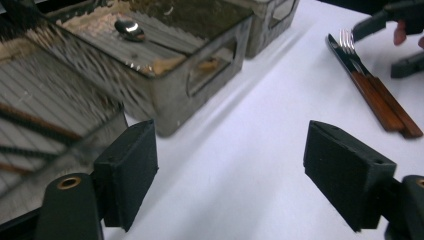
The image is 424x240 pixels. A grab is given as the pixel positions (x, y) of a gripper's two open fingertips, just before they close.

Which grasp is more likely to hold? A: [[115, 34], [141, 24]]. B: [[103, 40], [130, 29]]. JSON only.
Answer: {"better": "A", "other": "finger_hits_object"}

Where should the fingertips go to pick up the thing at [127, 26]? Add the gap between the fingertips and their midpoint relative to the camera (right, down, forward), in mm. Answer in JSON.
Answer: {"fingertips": [[115, 35], [141, 24]], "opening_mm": 47, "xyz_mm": [-129, -140, 335]}

